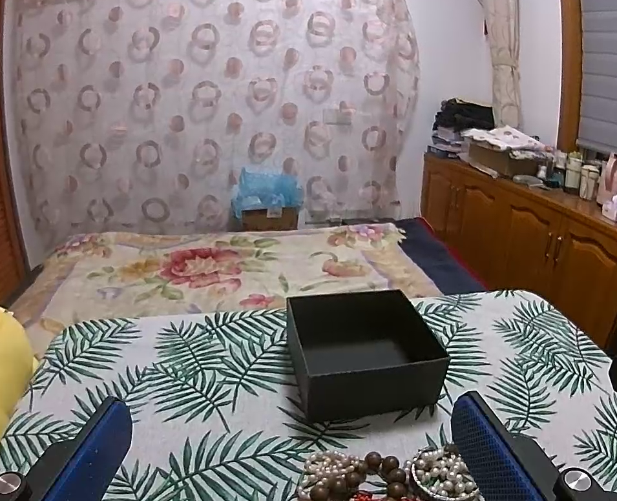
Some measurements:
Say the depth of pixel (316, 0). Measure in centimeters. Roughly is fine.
191 cm from the camera.

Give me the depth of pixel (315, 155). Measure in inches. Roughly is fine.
I'd say 88 in.

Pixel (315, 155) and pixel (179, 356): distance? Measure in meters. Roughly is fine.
About 1.96 m, straight-line.

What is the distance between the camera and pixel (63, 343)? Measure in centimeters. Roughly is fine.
About 40 cm.

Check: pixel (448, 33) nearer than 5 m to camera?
yes

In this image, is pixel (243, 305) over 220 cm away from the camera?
no

